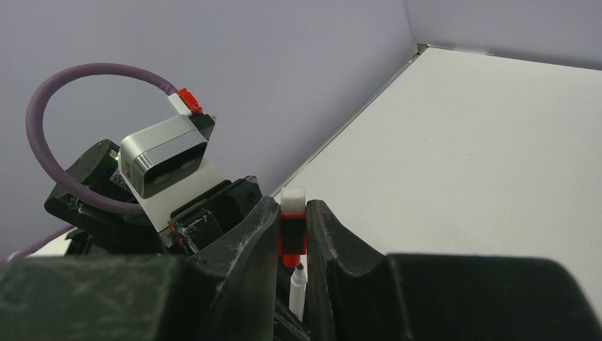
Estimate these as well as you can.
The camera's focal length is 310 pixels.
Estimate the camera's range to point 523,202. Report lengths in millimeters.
439
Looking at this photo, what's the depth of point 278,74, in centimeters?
67.2
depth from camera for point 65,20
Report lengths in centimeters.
46.3
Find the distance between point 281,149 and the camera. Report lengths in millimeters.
758
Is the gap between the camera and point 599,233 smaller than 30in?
Yes.
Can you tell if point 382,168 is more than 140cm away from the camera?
No.
